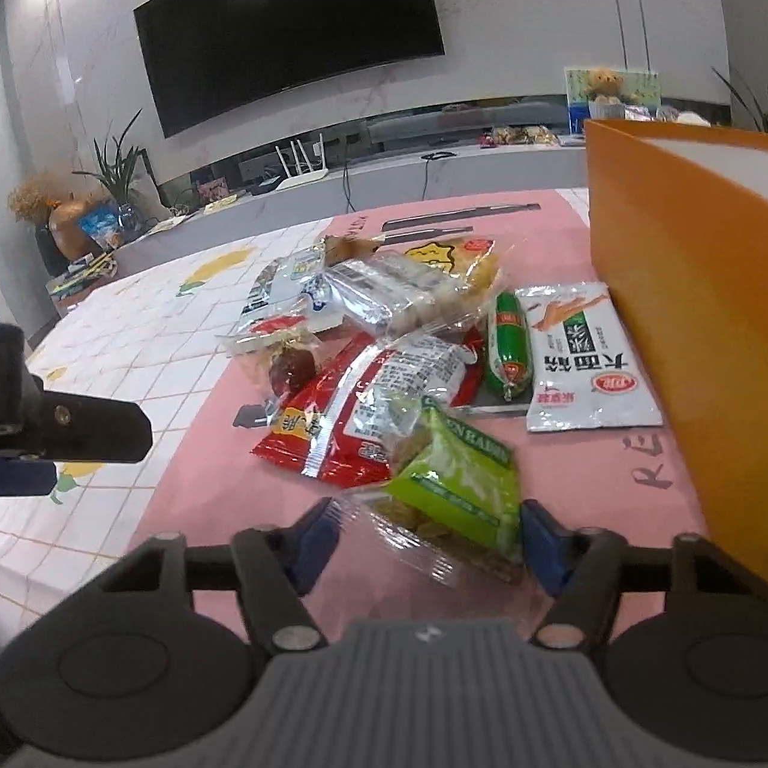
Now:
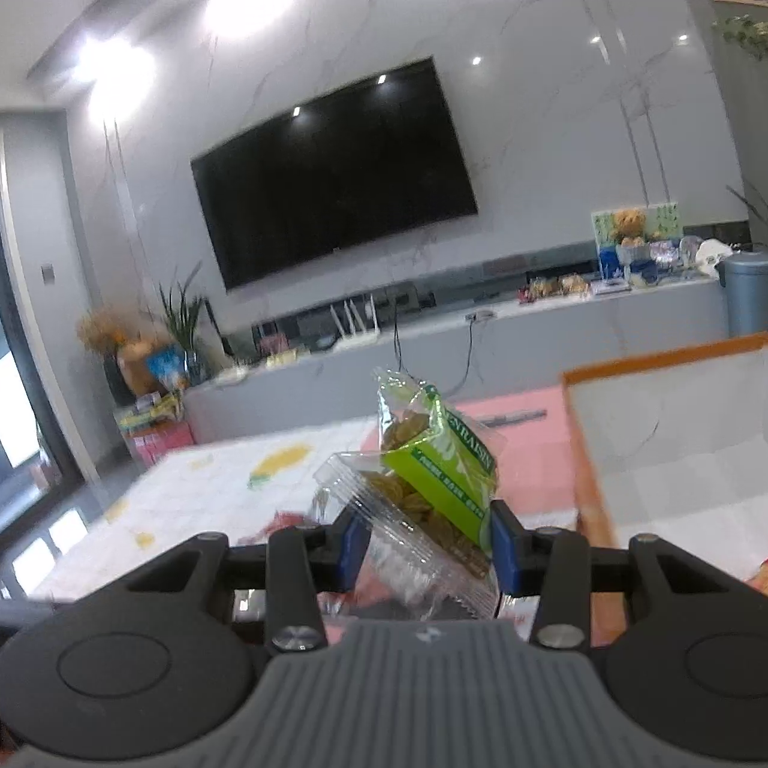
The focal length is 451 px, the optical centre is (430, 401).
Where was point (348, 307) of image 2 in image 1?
[294, 147]
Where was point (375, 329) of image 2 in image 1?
[322, 169]
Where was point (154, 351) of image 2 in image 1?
[87, 210]
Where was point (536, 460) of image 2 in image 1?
[538, 242]
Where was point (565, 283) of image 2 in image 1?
[530, 132]
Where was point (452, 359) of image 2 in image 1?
[405, 197]
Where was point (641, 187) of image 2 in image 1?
[621, 48]
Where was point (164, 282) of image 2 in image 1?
[99, 137]
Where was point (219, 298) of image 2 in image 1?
[156, 147]
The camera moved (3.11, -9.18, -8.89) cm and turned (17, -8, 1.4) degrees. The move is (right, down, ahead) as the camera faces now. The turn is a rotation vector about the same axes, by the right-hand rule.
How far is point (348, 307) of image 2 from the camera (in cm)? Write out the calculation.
Same point in image 1: (294, 147)
Lens distortion: too large to triangulate
Depth: about 186.1 cm
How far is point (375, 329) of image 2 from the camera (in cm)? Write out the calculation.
Same point in image 1: (322, 169)
Lens distortion: too large to triangulate
Depth: about 183.2 cm
